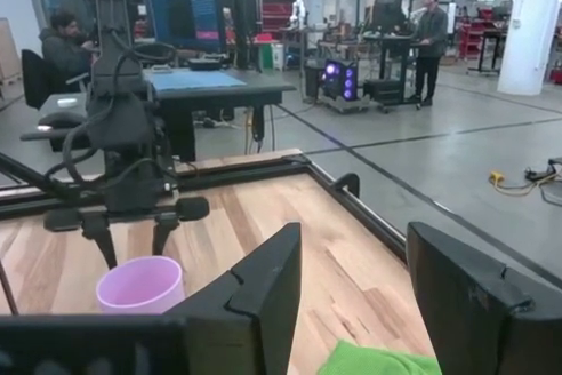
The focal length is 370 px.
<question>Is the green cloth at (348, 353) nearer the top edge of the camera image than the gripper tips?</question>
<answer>no</answer>
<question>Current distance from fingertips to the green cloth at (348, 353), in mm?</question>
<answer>299 millimeters</answer>
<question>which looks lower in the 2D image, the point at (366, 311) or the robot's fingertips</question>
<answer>the point at (366, 311)</answer>
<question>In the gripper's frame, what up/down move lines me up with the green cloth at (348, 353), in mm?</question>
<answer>238 millimeters down</answer>
